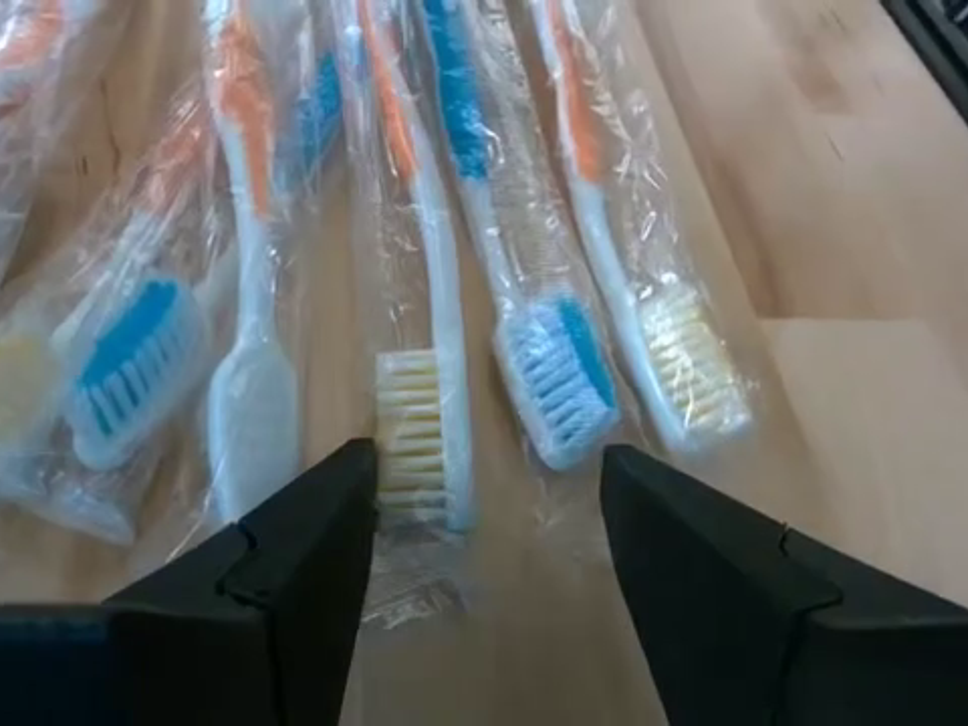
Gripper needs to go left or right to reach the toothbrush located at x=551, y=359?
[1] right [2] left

1

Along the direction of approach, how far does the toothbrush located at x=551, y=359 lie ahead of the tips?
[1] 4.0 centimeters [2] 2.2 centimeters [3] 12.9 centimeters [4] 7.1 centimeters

2

